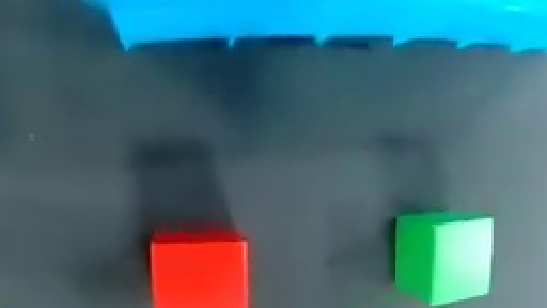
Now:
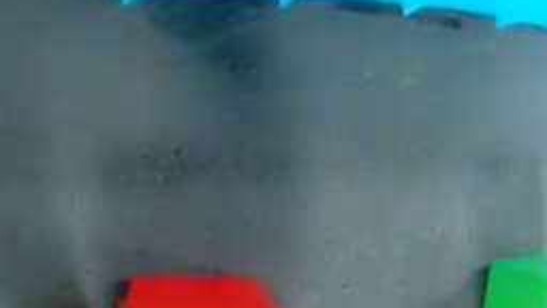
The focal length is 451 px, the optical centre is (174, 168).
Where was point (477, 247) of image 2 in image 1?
[385, 205]
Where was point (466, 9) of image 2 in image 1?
[368, 34]
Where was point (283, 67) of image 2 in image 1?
[232, 87]
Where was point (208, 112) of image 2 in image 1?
[182, 120]
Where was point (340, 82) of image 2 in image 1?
[272, 94]
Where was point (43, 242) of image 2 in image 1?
[75, 215]
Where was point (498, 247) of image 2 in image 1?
[404, 205]
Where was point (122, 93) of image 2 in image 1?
[125, 110]
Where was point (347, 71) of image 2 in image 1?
[277, 87]
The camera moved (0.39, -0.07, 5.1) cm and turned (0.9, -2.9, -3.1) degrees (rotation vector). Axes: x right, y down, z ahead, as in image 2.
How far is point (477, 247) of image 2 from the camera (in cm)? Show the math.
In image 1: (385, 205)
Lens distortion: too large to triangulate
Depth ≈ 10.3 cm
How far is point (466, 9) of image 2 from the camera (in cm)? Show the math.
In image 1: (368, 34)
Lens distortion: too large to triangulate
Depth ≈ 9.6 cm
